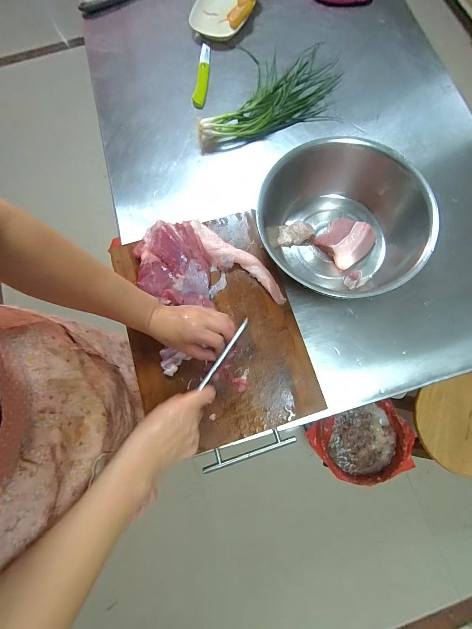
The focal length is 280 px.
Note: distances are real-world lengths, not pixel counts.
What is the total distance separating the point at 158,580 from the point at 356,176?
146.9cm

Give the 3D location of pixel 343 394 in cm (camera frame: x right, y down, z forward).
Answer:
(17.7, 12.9, 44.1)

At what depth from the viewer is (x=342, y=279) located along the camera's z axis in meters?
0.48

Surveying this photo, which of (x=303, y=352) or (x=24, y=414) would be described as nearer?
(x=24, y=414)

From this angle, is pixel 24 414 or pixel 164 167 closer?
pixel 24 414

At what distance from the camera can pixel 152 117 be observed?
607 mm

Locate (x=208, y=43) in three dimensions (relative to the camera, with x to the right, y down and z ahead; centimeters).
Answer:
(-5.6, -60.6, 62.7)

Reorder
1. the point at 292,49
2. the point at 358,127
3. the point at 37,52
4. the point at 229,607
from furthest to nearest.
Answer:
the point at 37,52, the point at 229,607, the point at 292,49, the point at 358,127

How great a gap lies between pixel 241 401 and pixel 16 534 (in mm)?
275

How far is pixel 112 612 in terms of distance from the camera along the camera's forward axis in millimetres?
1015

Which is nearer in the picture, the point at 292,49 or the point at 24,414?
the point at 24,414

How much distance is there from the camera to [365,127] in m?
0.56

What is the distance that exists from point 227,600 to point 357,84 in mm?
1645

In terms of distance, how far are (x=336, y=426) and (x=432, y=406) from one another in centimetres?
25.5

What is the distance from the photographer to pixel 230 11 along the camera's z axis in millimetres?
638

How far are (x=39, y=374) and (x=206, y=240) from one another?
0.29 meters

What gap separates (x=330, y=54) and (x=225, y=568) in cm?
167.6

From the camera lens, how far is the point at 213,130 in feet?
1.81

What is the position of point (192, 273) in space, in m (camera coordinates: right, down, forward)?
(-0.066, -0.068, 0.465)

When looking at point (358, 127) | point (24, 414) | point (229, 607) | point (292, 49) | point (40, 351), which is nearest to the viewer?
point (24, 414)

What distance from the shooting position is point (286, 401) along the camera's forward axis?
0.43 meters

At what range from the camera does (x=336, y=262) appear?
47.9 cm

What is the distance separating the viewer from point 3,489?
286 millimetres
